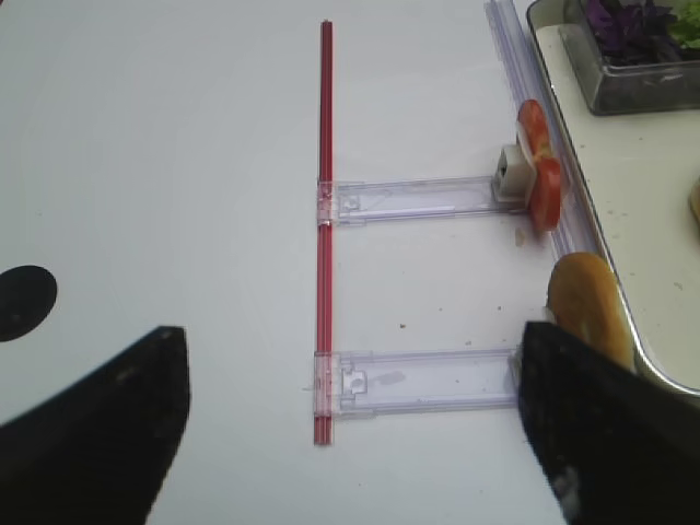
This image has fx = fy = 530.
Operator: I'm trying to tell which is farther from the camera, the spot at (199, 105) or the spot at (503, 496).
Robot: The spot at (199, 105)
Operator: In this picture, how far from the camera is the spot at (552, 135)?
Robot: 0.421 m
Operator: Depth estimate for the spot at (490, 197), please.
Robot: 0.400 m
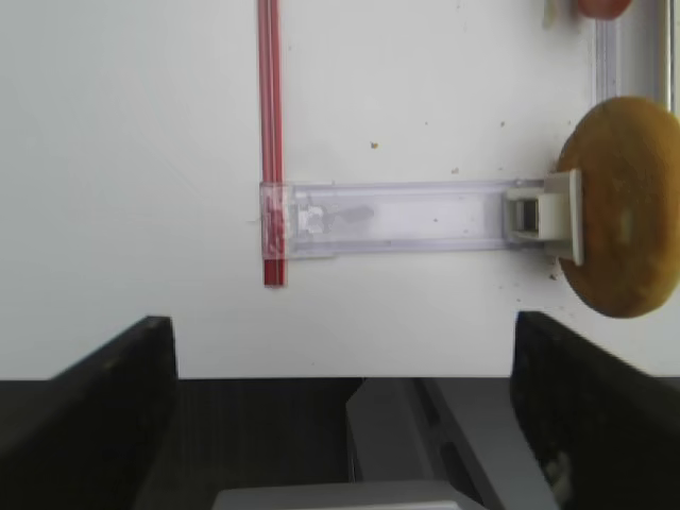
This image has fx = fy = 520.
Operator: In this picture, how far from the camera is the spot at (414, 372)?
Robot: 0.266 m
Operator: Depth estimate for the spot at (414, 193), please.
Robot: 0.262 m
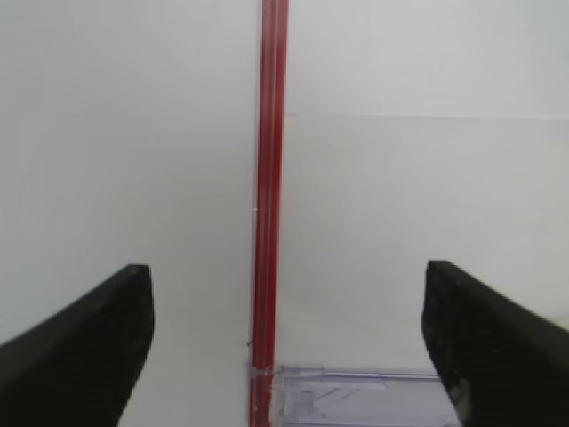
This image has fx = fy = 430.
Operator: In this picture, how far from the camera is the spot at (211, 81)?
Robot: 0.184 m
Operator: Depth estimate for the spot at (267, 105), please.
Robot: 0.187 m
